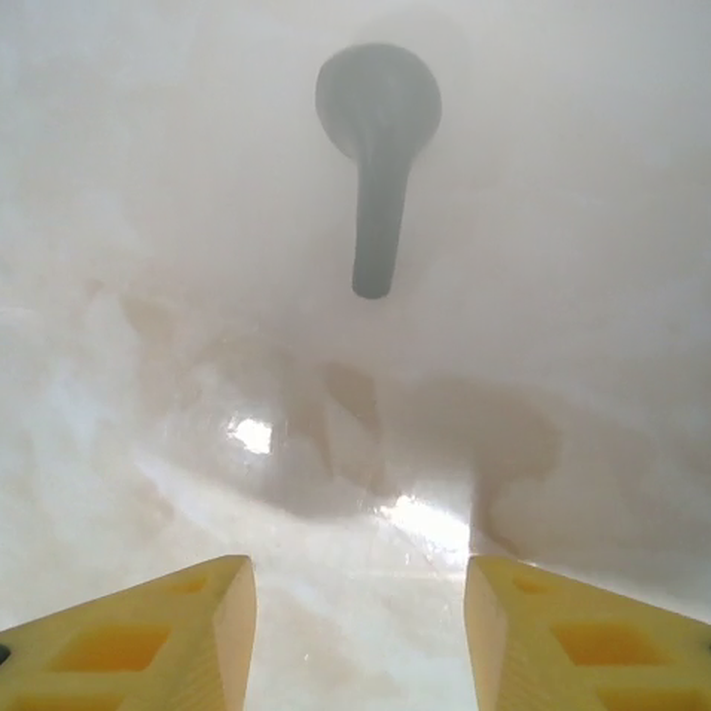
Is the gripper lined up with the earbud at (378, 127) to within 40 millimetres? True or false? false
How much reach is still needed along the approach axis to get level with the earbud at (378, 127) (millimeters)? ~9 millimetres
